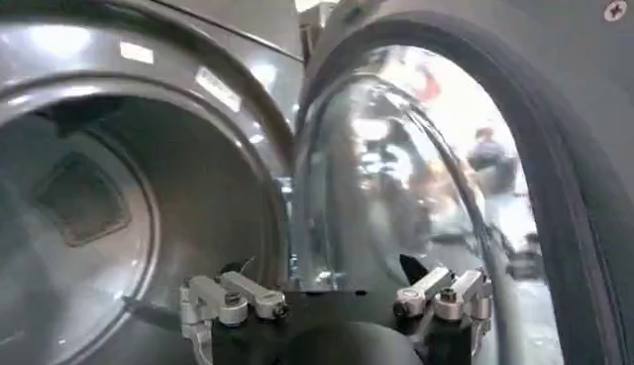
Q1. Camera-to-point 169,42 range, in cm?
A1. 38 cm

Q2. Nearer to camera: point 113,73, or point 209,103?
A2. Point 113,73

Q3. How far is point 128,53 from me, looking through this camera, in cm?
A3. 35 cm

